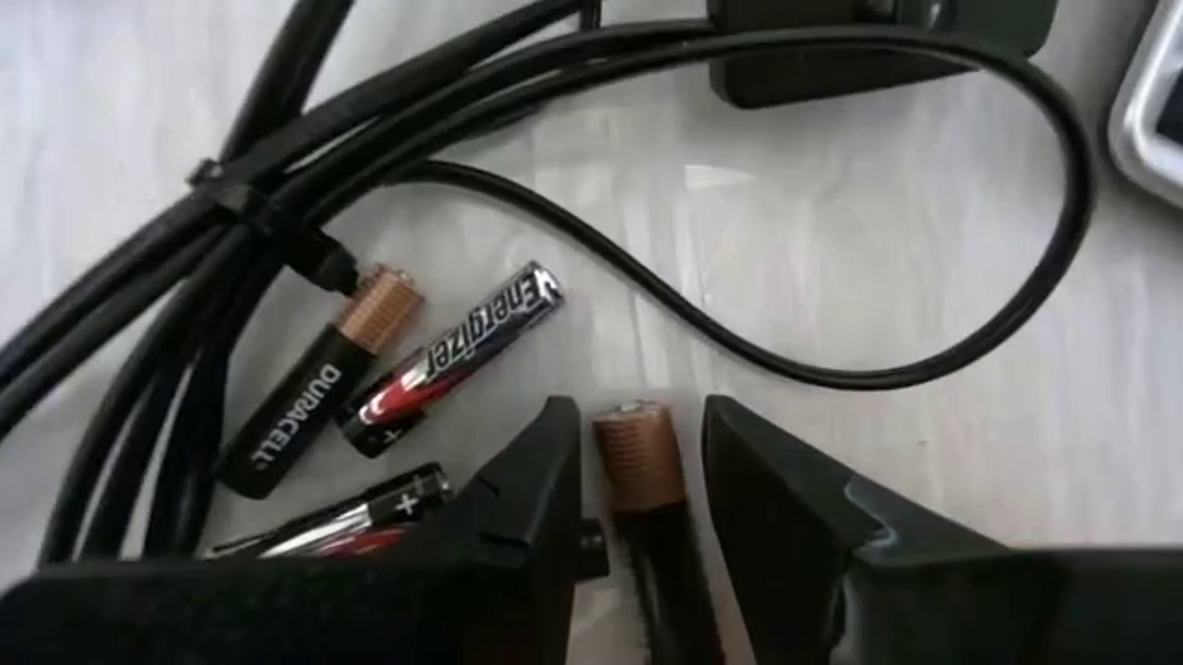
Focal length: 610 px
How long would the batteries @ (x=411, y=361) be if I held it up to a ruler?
about 4.4 centimetres
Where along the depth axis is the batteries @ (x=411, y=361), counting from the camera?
about 10.2 centimetres
